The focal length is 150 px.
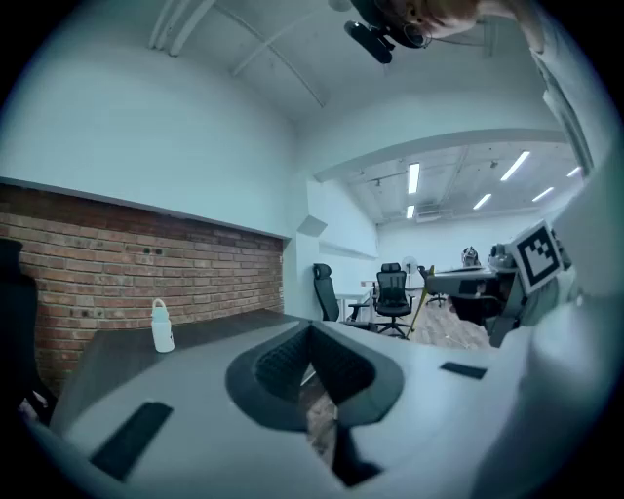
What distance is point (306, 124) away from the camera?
1618 mm

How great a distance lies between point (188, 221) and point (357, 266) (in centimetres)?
341.3

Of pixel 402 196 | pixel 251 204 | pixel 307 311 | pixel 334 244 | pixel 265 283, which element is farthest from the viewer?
pixel 402 196

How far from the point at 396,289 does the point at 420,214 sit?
148.93 inches

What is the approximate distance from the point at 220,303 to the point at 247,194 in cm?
83.7

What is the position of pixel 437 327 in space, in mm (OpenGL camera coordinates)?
(2027, -1267, -1790)

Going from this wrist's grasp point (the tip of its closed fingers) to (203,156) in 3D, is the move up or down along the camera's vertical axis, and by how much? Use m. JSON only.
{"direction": "up", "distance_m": 0.677}

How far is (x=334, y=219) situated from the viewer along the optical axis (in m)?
2.356

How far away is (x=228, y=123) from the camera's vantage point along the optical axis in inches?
34.85

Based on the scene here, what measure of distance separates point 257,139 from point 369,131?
3.523ft

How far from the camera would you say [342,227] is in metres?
2.582

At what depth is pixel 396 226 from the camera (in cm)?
484.4

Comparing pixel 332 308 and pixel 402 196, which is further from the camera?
pixel 402 196

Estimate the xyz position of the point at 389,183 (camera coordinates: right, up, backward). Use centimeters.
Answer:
(189.8, 162.9, -319.0)

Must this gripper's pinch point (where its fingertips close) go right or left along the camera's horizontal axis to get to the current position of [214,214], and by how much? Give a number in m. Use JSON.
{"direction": "left", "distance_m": 0.628}

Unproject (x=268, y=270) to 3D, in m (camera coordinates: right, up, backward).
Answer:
(-0.402, -0.190, -1.324)

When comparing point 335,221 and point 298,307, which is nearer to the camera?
point 298,307

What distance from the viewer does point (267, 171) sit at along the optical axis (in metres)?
1.248

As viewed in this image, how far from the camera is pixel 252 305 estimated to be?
3.690 ft

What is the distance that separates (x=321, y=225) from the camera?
159.8 cm

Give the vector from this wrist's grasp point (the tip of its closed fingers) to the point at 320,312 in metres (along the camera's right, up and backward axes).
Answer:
(0.084, -0.647, -1.461)

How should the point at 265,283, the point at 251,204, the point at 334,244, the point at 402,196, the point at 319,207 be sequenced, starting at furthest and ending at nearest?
the point at 402,196
the point at 334,244
the point at 319,207
the point at 265,283
the point at 251,204

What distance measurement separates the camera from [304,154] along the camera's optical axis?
1.584 metres

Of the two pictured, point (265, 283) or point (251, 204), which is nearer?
point (251, 204)

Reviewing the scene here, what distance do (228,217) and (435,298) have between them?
4.643 m

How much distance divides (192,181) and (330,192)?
2.020m

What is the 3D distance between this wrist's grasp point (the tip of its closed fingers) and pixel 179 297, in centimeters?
102.6
